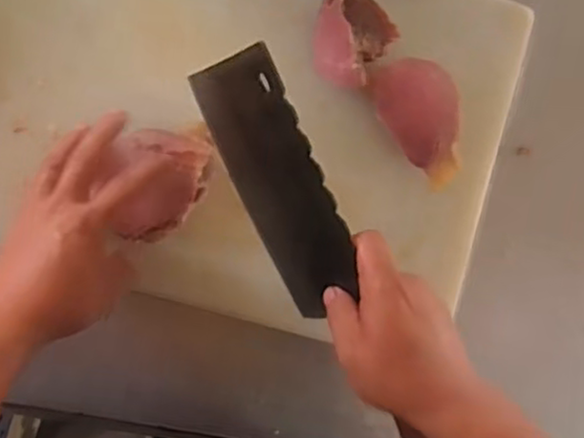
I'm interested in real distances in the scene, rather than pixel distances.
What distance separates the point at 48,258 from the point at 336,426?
0.945 ft

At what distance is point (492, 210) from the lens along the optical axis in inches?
25.28

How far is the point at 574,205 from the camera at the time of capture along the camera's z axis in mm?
644

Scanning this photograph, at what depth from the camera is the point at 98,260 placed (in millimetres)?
452

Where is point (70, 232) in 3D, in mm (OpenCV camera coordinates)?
(-143, 9, 439)

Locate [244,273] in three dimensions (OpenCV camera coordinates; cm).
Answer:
(-4.0, 4.4, 55.9)

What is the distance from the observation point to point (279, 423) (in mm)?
574

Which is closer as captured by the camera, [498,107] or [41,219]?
[41,219]

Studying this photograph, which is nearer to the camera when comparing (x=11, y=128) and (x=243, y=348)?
(x=11, y=128)

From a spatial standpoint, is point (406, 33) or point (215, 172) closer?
point (215, 172)

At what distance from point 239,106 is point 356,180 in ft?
0.503

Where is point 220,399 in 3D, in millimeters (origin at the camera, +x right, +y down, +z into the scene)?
(-60, 150, 567)

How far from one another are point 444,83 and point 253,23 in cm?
15.9

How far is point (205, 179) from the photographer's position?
1.740 ft

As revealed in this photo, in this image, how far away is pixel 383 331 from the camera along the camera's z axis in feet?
1.397

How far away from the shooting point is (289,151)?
0.456 m

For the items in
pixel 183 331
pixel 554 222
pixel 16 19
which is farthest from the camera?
pixel 554 222

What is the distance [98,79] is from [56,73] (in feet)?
0.102

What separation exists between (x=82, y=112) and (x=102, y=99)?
1.8cm

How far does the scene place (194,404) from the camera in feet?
1.844

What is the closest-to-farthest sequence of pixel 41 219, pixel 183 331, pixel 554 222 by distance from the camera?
pixel 41 219
pixel 183 331
pixel 554 222

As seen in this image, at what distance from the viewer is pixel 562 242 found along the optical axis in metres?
0.638

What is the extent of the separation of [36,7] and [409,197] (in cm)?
32.2
